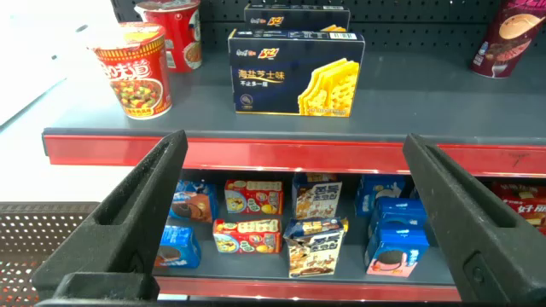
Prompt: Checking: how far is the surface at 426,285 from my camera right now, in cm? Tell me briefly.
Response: In this image, the depth of the surface at 426,285 is roughly 59.6 cm.

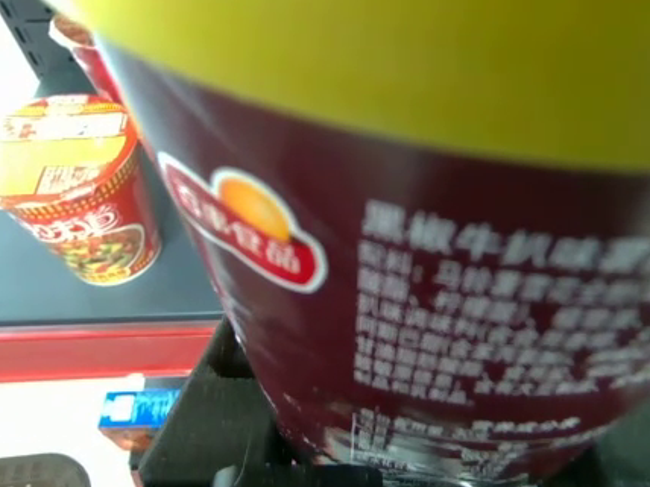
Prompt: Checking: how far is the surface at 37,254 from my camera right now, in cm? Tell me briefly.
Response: In this image, the depth of the surface at 37,254 is roughly 36.8 cm.

